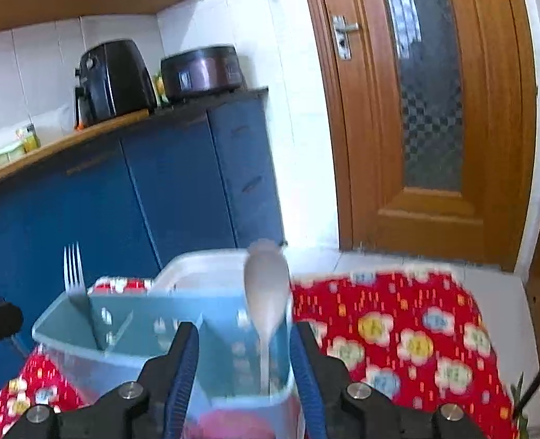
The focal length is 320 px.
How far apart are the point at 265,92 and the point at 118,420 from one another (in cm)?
142.1

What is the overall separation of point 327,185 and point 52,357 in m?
1.34

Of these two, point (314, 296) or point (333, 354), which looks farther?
point (314, 296)

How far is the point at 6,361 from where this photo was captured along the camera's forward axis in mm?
459

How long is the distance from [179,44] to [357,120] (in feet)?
3.09

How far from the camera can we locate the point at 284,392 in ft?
0.54

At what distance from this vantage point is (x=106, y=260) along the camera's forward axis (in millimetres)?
721

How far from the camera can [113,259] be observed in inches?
29.26

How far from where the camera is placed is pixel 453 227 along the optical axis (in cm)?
120.8

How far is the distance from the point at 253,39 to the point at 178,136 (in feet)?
2.17

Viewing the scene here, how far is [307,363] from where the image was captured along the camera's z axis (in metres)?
0.09

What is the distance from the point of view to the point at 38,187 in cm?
54.4

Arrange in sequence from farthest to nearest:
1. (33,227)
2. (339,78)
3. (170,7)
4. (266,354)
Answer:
(170,7) > (339,78) > (33,227) > (266,354)

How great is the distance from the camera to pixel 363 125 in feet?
4.02

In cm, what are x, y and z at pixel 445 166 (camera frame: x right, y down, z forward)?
(70.6, -22.4, 114.0)

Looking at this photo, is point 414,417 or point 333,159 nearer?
point 414,417

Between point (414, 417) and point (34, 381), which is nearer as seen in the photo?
point (414, 417)

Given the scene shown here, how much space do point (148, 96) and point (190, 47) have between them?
0.58 meters

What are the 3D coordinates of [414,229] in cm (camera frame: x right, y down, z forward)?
(63.3, 3.2, 130.4)

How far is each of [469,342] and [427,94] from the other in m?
1.07

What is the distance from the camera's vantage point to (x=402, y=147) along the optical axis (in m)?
1.19

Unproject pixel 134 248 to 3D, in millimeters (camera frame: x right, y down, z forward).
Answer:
(-364, 74, 803)

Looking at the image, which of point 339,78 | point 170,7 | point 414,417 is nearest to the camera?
point 414,417
